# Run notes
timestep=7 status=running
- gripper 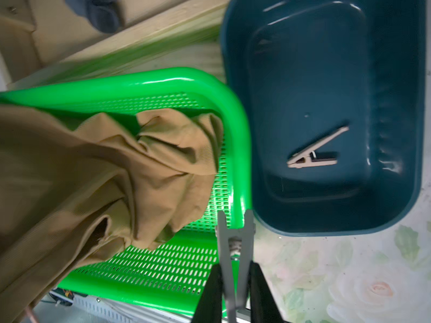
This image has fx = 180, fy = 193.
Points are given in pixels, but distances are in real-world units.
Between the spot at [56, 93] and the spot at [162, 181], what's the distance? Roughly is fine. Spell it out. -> Six inches
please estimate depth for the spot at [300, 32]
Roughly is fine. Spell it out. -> Eight inches
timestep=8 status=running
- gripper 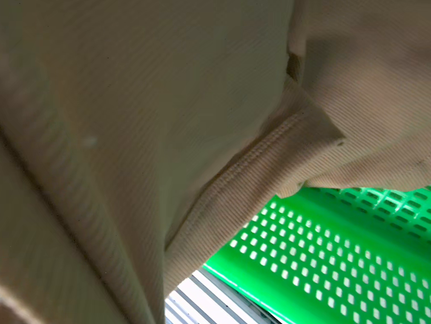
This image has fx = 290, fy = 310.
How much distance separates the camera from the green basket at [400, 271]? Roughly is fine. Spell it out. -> Nine inches
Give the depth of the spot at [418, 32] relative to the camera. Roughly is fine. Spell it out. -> Seven inches
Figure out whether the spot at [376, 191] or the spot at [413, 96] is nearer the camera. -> The spot at [413, 96]
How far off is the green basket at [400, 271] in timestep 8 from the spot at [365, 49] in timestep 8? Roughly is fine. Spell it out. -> Six inches
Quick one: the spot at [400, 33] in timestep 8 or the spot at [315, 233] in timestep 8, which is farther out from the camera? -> The spot at [315, 233] in timestep 8
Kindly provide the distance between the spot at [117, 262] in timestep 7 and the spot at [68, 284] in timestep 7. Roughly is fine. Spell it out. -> Three inches
